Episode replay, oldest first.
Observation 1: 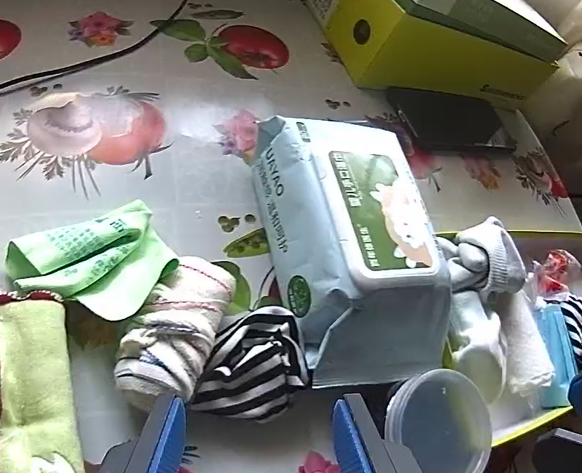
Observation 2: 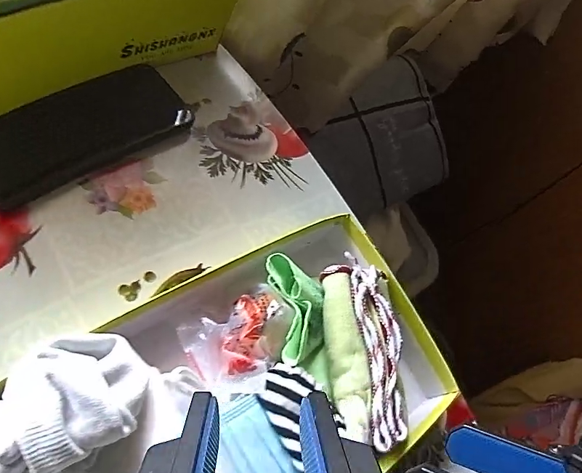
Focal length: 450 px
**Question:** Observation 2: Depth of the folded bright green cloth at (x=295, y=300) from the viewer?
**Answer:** around 25.9 centimetres

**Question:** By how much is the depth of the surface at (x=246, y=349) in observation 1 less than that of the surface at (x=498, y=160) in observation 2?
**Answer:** 64.1 centimetres

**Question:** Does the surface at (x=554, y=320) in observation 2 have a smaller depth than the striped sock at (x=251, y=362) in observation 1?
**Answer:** no

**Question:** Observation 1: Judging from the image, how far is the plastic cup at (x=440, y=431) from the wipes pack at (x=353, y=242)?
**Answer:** around 11.5 centimetres

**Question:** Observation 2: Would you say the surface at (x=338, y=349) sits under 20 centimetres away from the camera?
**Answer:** no

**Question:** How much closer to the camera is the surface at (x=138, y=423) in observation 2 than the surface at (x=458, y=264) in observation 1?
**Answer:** 9.1 centimetres

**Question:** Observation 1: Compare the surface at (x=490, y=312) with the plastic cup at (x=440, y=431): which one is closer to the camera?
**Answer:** the plastic cup at (x=440, y=431)

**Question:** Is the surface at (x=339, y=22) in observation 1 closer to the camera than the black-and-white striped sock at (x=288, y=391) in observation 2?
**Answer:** no

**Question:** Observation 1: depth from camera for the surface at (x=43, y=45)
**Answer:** around 31.4 centimetres

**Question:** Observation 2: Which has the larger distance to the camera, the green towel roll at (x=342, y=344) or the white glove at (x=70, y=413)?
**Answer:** the green towel roll

